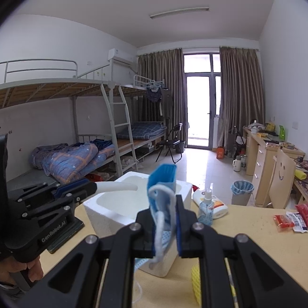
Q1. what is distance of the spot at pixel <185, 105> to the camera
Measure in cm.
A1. 347.9 cm.

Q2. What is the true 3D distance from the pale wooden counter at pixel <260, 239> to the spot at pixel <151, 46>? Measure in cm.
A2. 461.6 cm.

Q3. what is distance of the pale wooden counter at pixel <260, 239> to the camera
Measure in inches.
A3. 10.7 in.

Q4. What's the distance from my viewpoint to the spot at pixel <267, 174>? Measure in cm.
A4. 123.7 cm.

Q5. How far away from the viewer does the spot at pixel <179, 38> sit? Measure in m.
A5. 2.938 m.

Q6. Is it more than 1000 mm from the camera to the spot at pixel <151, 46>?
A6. Yes.

